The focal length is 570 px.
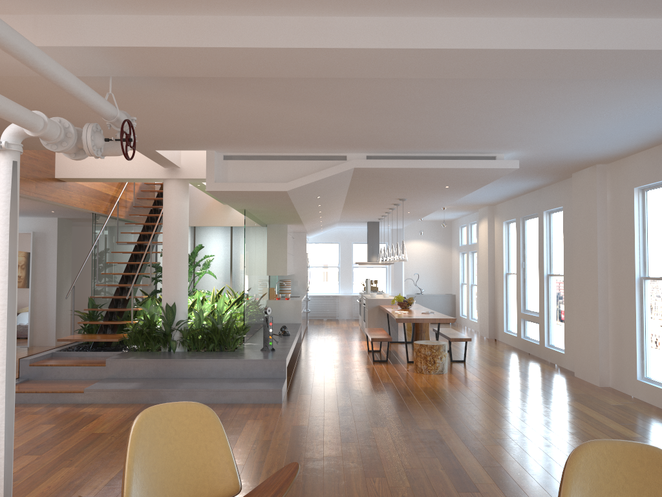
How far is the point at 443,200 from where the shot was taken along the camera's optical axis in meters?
9.32

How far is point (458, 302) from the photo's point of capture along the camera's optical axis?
48.9ft

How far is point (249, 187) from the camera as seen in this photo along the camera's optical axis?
623 cm

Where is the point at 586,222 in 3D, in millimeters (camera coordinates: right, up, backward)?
(3252, 334, -7310)

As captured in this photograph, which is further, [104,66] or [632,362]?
[632,362]

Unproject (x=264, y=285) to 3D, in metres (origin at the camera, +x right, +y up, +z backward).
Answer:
(-1.24, -0.68, -10.63)

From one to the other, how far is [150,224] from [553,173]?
20.9 feet

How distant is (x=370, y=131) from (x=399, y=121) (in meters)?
0.41

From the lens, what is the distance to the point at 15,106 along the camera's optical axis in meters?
2.97

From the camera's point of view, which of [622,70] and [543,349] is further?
[543,349]

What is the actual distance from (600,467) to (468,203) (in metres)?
9.34

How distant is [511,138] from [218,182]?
123 inches

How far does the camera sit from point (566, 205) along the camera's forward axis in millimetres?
8196

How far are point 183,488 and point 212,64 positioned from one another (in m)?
2.32

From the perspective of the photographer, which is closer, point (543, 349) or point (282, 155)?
point (282, 155)

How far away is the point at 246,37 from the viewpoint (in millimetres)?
3106

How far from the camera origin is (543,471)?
4.05 meters

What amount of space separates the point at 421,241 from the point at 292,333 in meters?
7.25

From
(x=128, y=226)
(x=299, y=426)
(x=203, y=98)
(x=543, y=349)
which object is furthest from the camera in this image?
(x=128, y=226)

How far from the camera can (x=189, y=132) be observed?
5426 mm

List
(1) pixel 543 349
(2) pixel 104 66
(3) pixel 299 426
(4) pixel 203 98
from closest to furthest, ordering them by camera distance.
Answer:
(2) pixel 104 66, (4) pixel 203 98, (3) pixel 299 426, (1) pixel 543 349

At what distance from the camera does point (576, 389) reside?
6808 millimetres

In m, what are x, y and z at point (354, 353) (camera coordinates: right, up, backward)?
(0.40, -1.76, -9.61)
